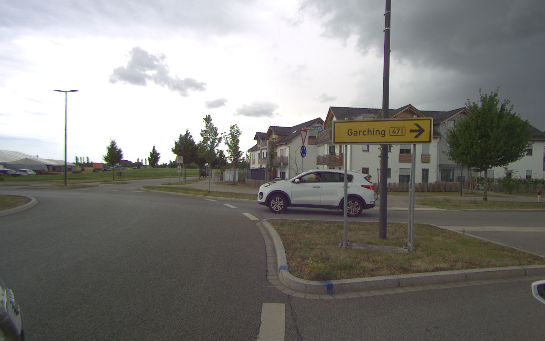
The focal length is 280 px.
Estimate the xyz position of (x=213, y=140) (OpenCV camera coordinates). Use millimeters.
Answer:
(-4221, -2129, 19333)

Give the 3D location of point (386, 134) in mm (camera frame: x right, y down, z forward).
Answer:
(2063, -672, 5155)

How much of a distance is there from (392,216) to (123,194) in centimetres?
1376

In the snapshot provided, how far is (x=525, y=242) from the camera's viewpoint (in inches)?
246

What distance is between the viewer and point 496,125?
1688 centimetres

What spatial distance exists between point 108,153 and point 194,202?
121 feet

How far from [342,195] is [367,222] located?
2.21 meters

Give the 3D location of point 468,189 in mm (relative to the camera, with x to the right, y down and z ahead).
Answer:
(19915, 1650, 28704)

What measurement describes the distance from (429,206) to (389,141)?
994cm

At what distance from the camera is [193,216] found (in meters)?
8.35

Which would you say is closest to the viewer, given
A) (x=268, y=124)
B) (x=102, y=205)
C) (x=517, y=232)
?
(x=517, y=232)

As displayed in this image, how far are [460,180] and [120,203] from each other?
36.6m

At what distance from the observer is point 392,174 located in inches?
1289

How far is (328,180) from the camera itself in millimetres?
10076

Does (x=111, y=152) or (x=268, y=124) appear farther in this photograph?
(x=268, y=124)

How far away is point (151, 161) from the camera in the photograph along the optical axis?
5480 centimetres

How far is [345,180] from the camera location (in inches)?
401

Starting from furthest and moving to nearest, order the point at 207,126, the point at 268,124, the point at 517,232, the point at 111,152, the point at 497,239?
the point at 268,124
the point at 111,152
the point at 207,126
the point at 517,232
the point at 497,239

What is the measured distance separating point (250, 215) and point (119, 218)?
3.74 m

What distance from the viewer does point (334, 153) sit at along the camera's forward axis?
33988mm

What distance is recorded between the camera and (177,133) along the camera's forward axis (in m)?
37.3

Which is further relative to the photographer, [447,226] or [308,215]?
[308,215]
